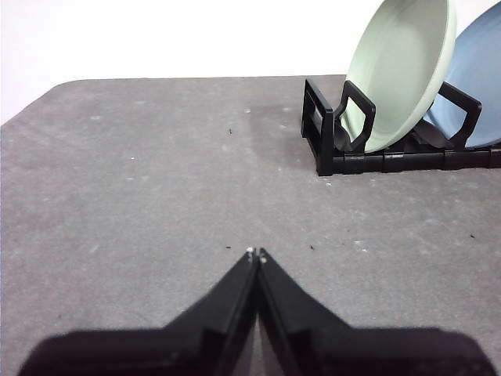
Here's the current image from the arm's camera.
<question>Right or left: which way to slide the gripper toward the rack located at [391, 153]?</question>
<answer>right</answer>
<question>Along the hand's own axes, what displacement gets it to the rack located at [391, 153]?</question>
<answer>15.6cm to the right / 3.4cm down / 28.6cm forward</answer>
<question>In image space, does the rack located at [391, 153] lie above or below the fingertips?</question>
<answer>above</answer>
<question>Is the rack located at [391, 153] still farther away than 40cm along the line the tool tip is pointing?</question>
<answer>no</answer>
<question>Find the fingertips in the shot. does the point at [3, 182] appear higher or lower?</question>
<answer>higher</answer>
